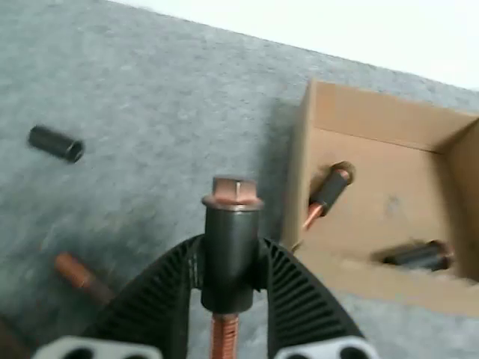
What's the distance to the black metal sleeve at (43, 138) from the camera position?
(A) 606 mm
(B) 242 mm
(C) 153 mm
(D) 383 mm
(B) 242 mm
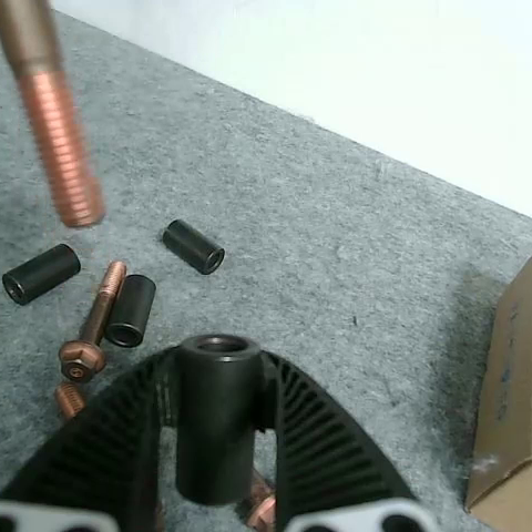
What's the distance to the cardboard box at (529, 471) from the camera position?
(A) 181 mm
(B) 58 mm
(C) 103 mm
(A) 181 mm
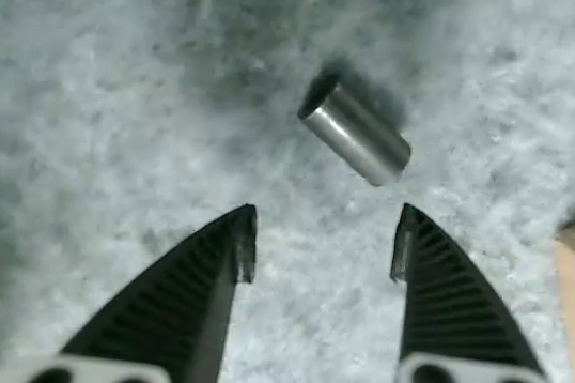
What's the distance to the short shiny metal sleeve at (357, 134) from the camera position?
(A) 277 mm
(B) 499 mm
(C) 86 mm
(D) 154 mm
(D) 154 mm
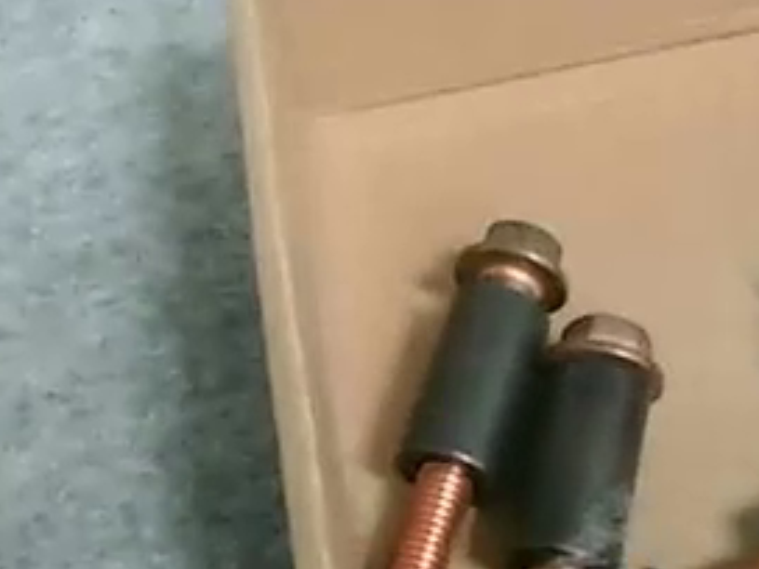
What's the distance to the short dark metal sleeve at (486, 358) from the camera position?
(A) 43 mm
(B) 95 mm
(C) 208 mm
(D) 457 mm
(C) 208 mm
